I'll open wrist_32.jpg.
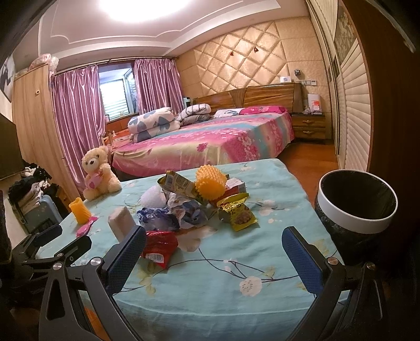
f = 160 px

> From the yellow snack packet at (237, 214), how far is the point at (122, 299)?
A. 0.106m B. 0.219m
B
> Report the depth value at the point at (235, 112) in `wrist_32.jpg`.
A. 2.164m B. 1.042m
A
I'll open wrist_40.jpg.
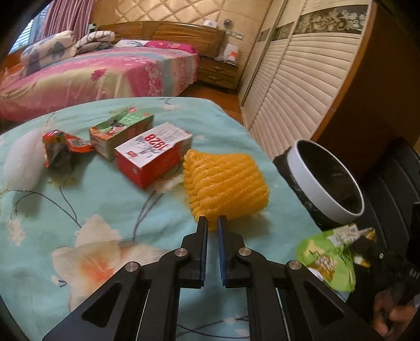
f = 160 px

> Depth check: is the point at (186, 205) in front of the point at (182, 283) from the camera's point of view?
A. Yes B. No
B
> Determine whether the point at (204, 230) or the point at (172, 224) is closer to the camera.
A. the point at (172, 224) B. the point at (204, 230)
B
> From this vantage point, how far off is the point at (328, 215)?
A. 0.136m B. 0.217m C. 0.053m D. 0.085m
B
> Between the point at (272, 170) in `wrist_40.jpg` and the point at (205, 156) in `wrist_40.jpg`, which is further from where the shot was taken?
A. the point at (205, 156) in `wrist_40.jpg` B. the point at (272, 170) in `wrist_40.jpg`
B
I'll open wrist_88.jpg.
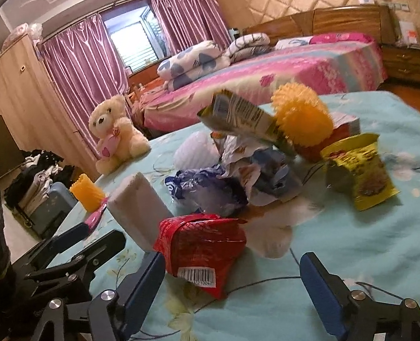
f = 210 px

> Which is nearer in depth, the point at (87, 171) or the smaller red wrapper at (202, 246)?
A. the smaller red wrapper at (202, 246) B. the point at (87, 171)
A
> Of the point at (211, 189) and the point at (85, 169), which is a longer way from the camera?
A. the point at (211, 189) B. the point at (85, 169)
B
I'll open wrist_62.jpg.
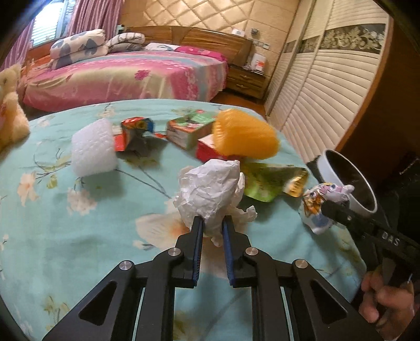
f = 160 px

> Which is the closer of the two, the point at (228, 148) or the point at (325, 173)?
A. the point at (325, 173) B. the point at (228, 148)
B
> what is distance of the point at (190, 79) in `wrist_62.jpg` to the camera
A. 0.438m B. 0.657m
B
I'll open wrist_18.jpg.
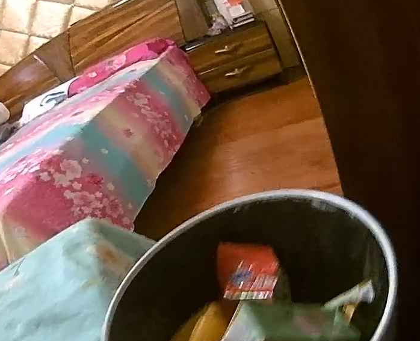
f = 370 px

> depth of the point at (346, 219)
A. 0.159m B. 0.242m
B
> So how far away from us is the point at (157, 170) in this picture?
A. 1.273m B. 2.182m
A
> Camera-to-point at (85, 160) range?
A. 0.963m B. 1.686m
A
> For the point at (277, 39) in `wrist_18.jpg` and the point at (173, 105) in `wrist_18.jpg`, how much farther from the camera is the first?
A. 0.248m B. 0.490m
B
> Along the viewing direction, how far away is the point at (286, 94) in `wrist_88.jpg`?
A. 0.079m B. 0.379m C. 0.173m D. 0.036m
C
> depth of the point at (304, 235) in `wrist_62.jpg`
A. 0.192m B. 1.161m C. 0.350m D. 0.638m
A
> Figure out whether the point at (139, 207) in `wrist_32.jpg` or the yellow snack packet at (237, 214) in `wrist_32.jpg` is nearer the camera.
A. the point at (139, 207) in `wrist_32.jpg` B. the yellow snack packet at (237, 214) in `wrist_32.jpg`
B
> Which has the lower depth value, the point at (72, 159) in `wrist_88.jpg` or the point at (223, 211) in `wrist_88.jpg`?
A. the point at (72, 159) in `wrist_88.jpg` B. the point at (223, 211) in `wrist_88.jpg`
B
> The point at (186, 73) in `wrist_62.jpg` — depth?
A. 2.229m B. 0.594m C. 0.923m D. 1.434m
B
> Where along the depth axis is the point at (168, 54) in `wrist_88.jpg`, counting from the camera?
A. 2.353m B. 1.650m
A
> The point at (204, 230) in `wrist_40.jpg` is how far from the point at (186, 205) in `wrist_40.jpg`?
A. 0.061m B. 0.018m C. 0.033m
A
